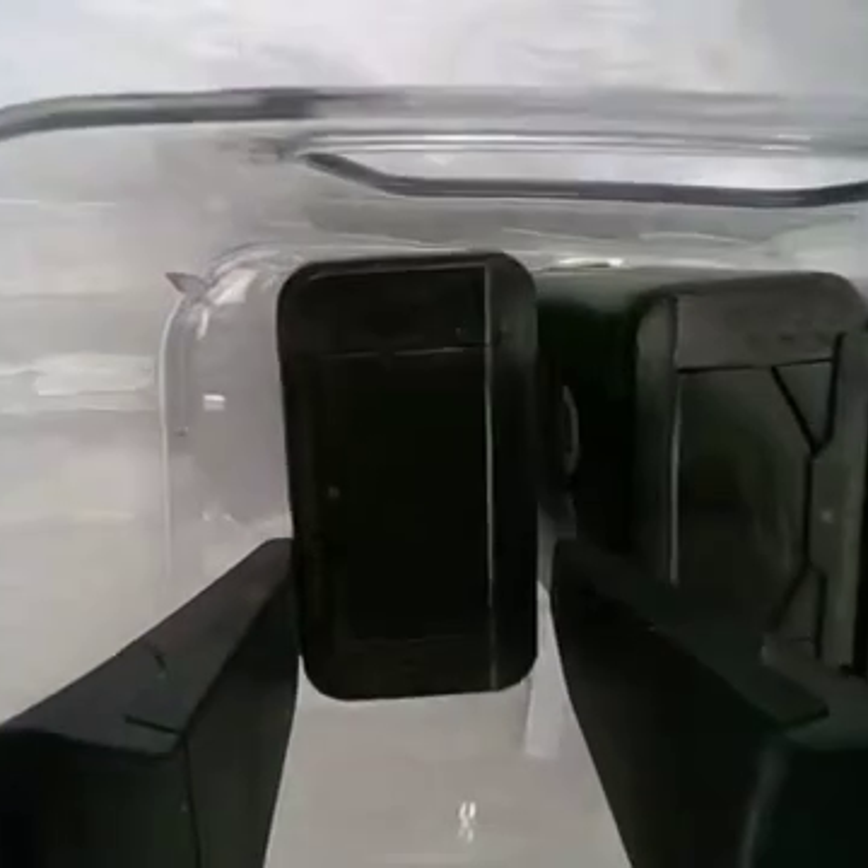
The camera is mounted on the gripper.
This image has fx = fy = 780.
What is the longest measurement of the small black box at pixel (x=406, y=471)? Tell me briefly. The estimated length of the small black box at pixel (x=406, y=471) is 56 mm.
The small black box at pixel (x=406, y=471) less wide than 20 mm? no
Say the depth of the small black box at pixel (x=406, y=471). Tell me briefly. The camera sees the small black box at pixel (x=406, y=471) at a depth of 97 mm.
